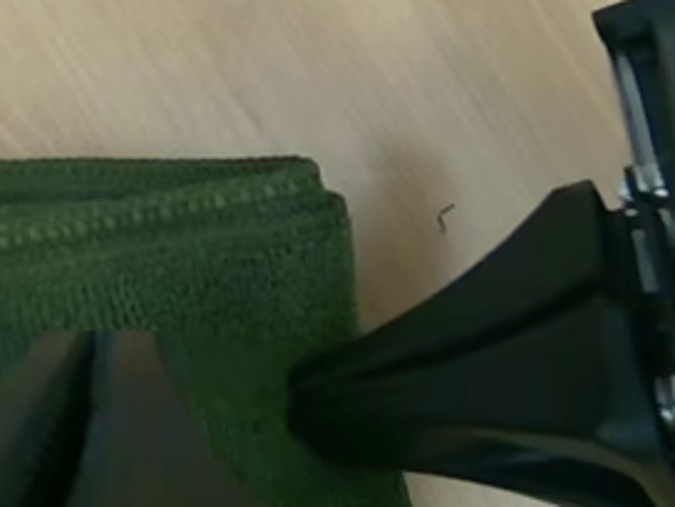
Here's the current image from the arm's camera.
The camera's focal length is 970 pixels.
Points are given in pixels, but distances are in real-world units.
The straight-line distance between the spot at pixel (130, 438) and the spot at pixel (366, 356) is 108 mm.
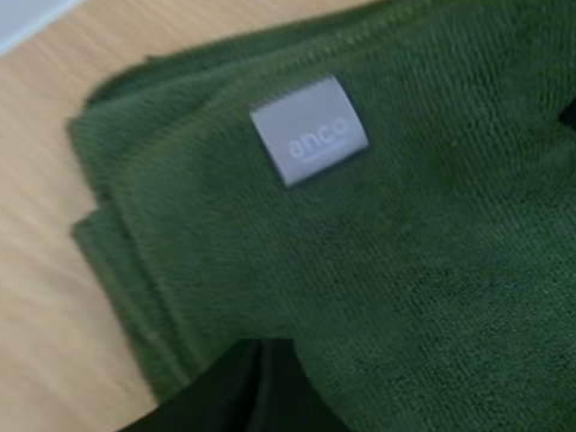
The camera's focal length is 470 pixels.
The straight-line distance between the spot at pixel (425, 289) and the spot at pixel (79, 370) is 111 mm.
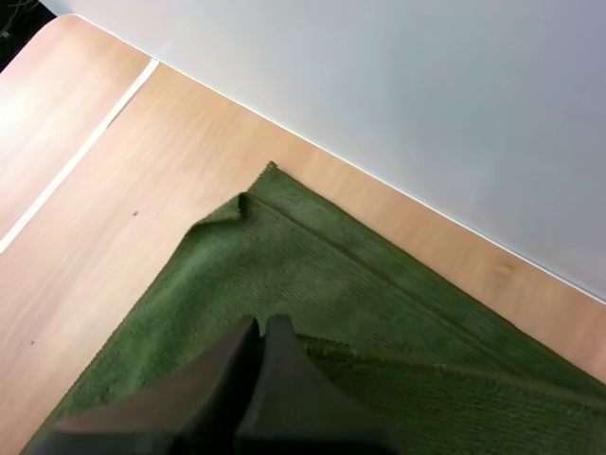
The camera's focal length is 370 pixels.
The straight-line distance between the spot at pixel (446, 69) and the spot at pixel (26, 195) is 374 mm.
